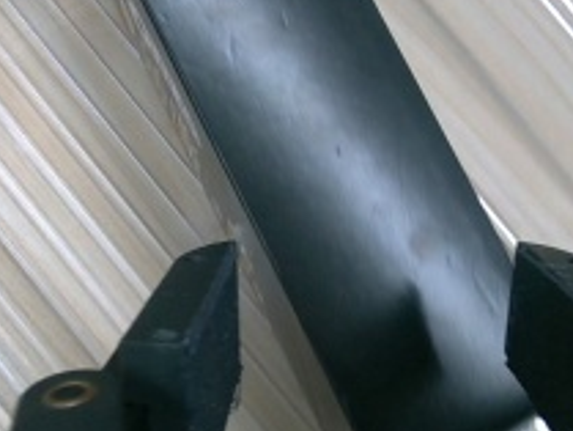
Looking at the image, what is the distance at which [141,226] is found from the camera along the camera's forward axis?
178 millimetres

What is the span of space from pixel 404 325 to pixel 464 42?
12.1 cm

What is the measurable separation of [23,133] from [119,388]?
133mm

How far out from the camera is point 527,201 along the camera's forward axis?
19.9 cm

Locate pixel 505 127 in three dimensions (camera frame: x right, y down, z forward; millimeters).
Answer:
(76, -30, 204)

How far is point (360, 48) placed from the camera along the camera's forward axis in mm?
144

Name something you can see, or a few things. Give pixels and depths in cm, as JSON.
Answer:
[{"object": "black box", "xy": [333, 179], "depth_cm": 13.7}]

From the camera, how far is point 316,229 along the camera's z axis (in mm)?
134

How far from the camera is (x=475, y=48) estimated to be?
0.210 metres

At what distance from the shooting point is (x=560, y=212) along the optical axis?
0.655ft

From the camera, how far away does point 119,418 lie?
0.061 meters

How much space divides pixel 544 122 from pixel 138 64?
0.138m

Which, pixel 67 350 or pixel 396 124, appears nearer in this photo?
pixel 396 124

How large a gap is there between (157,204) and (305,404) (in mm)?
74

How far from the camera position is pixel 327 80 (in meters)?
0.141

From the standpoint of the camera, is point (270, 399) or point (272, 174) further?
point (270, 399)

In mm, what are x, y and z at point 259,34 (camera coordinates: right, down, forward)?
(-6, -42, 141)

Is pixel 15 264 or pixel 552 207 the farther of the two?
pixel 552 207
